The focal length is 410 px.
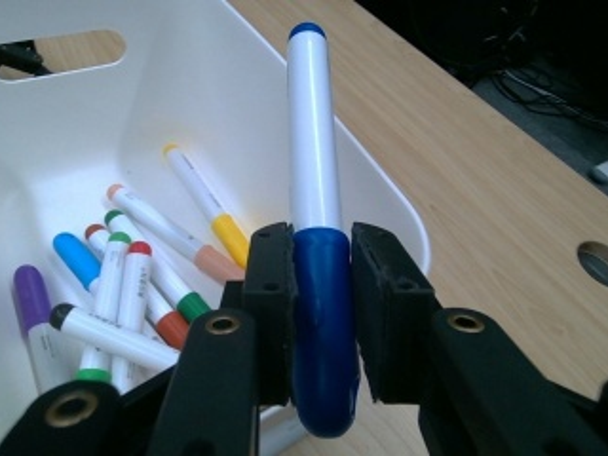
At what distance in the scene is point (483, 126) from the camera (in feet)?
1.501

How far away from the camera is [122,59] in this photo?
0.909 feet

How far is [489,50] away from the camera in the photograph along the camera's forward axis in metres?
1.659

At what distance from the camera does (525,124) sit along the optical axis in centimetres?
163.5

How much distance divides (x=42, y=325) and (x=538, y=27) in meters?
2.110

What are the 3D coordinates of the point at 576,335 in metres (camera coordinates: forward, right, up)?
(0.317, 0.204, -0.081)

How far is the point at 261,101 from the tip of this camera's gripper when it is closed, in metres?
0.151

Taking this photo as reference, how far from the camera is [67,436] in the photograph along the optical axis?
49 millimetres

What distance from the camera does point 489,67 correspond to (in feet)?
5.584

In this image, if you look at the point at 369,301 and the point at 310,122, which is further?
the point at 310,122

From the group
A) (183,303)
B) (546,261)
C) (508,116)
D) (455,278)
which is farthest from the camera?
(508,116)

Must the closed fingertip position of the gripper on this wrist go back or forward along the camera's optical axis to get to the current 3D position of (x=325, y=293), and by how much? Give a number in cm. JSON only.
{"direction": "back", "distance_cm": 1.8}

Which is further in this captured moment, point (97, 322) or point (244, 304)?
point (97, 322)

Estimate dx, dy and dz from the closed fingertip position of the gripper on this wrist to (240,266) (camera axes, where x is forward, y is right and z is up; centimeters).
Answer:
(16.5, -4.7, -2.0)

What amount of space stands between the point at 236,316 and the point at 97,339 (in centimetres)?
17.1

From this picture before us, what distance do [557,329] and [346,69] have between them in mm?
338

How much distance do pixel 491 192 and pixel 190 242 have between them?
0.925 feet

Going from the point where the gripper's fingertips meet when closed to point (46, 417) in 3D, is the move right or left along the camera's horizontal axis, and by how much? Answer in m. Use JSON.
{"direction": "left", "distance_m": 0.037}

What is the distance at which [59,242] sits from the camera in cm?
26.2

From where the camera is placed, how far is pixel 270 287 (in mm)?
77

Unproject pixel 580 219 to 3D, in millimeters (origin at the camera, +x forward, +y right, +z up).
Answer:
(395, 258, 8)

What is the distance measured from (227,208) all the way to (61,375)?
0.153 metres

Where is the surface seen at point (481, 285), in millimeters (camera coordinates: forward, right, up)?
(329, 139, -45)

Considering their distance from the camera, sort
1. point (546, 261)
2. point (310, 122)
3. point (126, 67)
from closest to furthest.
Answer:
1. point (310, 122)
2. point (126, 67)
3. point (546, 261)

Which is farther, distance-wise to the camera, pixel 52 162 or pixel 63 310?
pixel 52 162

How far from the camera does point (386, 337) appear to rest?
0.250ft

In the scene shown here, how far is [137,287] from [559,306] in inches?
12.30
